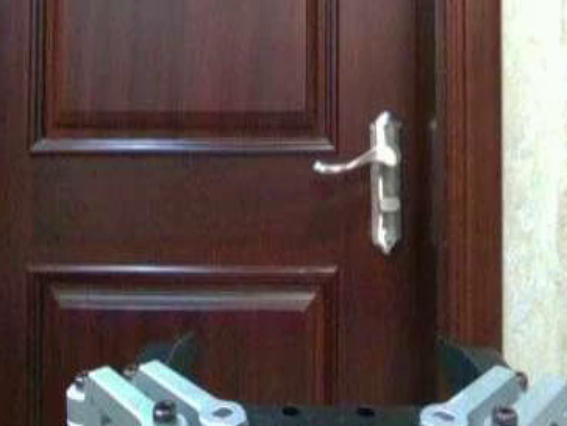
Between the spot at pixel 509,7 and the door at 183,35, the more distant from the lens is the door at 183,35.
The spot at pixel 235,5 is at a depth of 70.4 centimeters.
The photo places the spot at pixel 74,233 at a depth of 71.3 centimeters.
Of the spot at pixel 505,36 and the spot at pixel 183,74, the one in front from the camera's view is the spot at pixel 505,36.
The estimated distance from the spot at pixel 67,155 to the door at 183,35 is 20.5 centimeters.
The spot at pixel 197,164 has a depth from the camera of 70.9 centimeters.
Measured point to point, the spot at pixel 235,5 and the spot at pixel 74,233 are 32.8 centimeters apart.
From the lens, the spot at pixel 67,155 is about 71.2 centimeters away.
